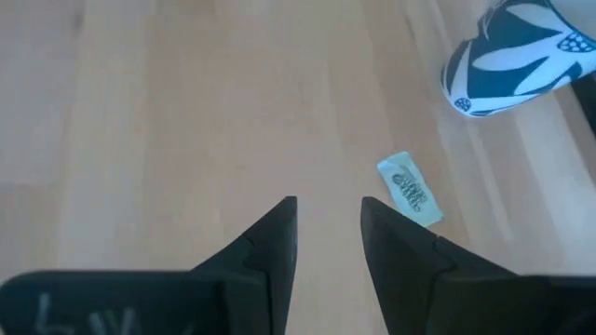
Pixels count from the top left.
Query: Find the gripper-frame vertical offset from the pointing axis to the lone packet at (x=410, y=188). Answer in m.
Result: The gripper should go 0.045 m down.
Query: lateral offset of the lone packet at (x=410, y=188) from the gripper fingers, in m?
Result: 0.079 m right, roughly.
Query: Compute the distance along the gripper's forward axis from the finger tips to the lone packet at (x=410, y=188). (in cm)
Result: About 12.3 cm along the axis.
